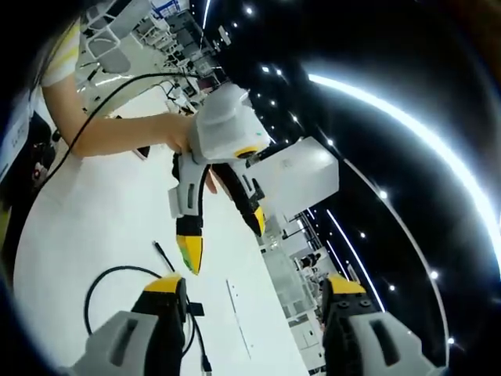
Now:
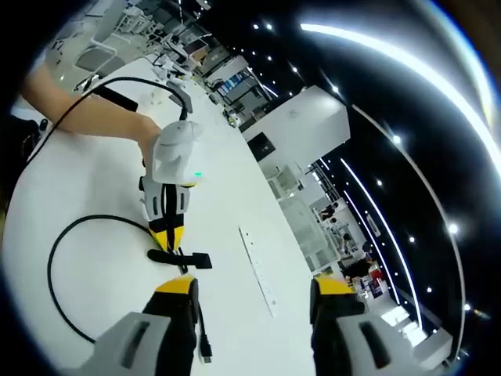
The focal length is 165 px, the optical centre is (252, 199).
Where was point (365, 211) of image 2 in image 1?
[347, 261]
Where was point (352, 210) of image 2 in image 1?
[333, 259]
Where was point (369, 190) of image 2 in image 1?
[351, 241]
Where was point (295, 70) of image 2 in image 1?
[295, 119]
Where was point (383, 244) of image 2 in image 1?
hidden
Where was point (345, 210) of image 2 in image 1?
[326, 259]
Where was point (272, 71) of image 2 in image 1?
[272, 116]
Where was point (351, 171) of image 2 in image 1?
[335, 222]
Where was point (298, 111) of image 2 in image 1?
[291, 161]
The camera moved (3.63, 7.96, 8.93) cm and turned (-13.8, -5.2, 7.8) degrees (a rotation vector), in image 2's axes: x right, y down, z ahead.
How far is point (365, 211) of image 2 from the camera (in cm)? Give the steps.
Same point in image 1: (347, 261)
Lens distortion: too large to triangulate
Depth ≈ 443.5 cm
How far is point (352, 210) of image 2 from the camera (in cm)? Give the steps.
Same point in image 1: (333, 259)
Lens distortion: too large to triangulate
Depth ≈ 445.6 cm
